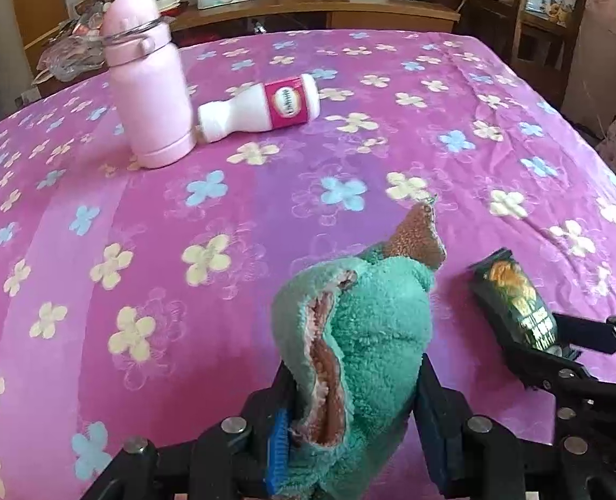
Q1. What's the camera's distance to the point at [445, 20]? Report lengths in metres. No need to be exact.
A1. 1.06 m or so.

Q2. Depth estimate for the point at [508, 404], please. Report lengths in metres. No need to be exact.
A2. 0.15 m, roughly.

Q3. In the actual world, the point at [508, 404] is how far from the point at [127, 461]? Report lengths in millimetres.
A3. Straight line: 186 mm.

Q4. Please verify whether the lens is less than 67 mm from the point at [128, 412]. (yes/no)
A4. No.

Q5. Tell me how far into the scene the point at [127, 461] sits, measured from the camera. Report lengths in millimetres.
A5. The point at [127, 461] sits about 59 mm away.

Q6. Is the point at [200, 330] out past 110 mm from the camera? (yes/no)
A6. Yes.

